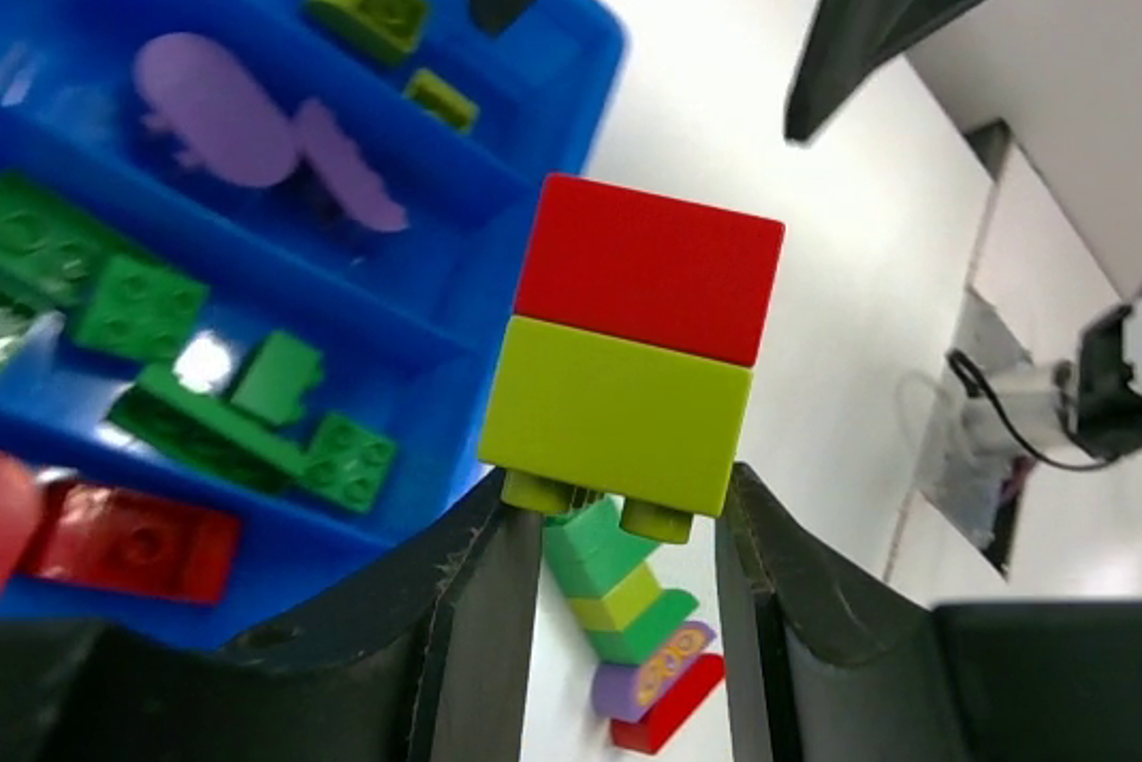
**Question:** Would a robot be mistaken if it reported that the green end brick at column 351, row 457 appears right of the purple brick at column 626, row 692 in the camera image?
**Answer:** Yes.

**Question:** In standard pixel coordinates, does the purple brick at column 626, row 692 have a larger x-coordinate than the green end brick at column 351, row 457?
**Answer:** Yes.

